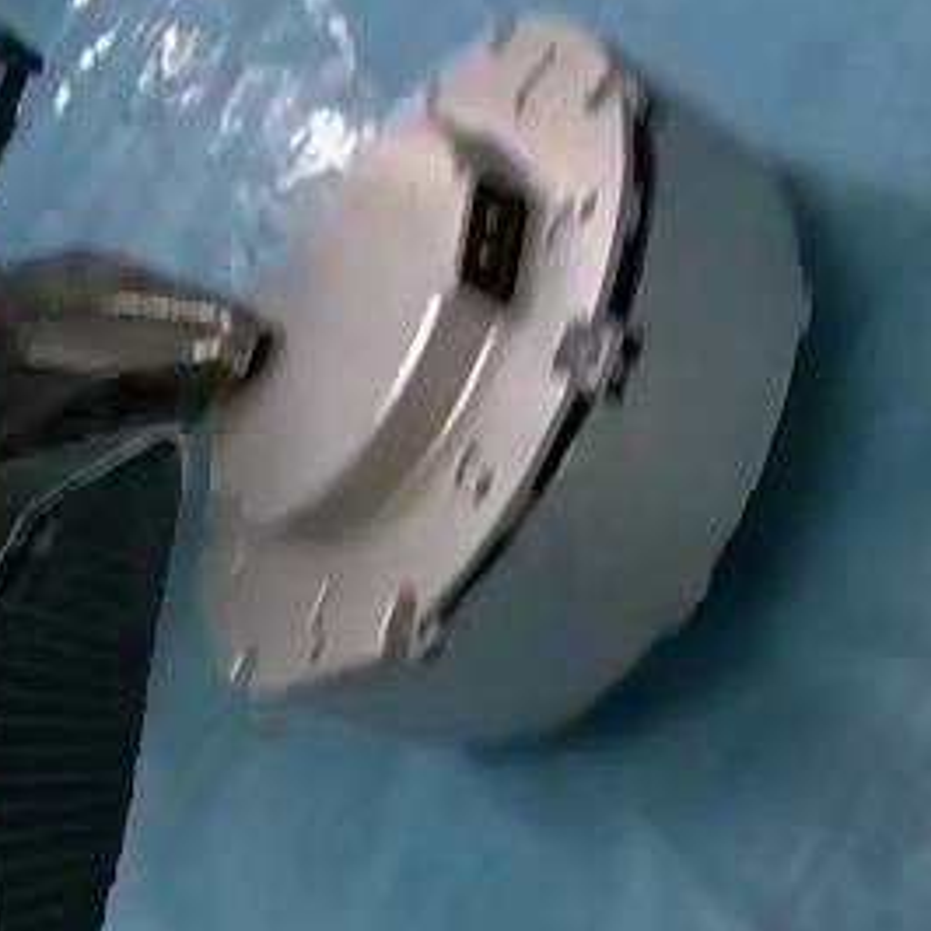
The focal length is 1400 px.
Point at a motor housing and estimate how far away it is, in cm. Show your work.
Position in the image: (666, 404)
Opposite edges: (358, 722), (649, 82)
Size in the image = √((649 − 358)² + (722 − 82)²) = 703 px
Actual size ≈ 8.3 cm
Depth = focal length × actual size / size in the image = 1400 × 8.3 / 703 = 16.5 cm
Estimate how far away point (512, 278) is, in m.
0.161
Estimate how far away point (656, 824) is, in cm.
16.6
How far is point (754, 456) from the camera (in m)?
0.160
